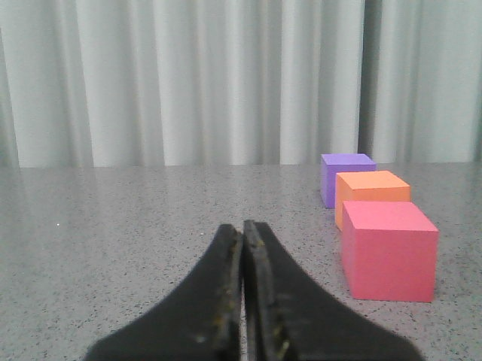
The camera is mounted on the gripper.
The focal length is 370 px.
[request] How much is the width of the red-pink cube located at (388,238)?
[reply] 2.9 inches
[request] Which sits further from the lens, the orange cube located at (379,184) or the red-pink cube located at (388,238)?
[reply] The orange cube
